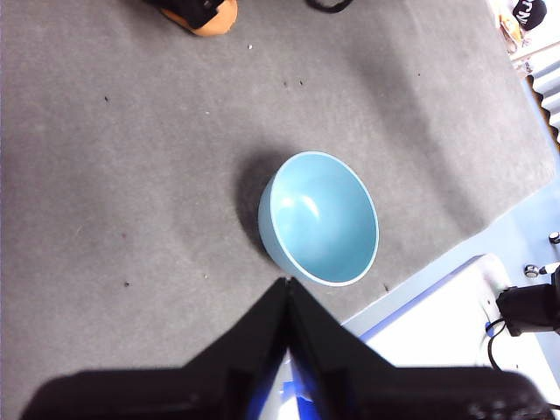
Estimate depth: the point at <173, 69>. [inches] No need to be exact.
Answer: Approximately 14 inches.
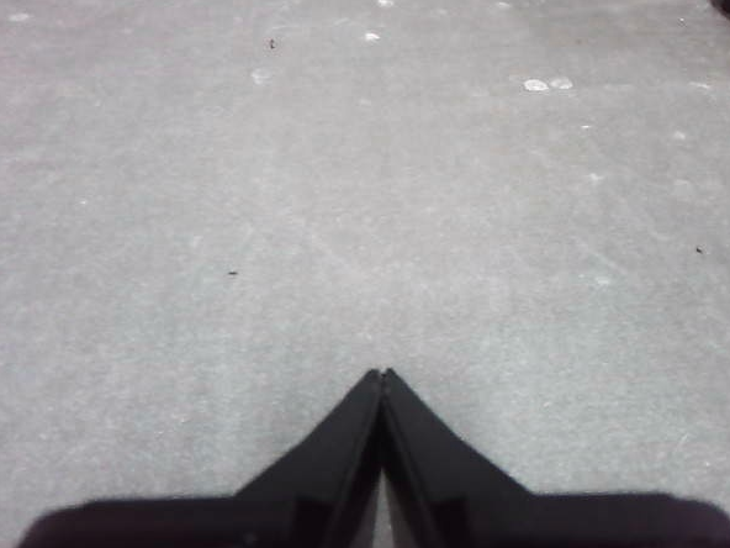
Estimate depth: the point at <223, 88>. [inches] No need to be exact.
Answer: Approximately 15 inches.
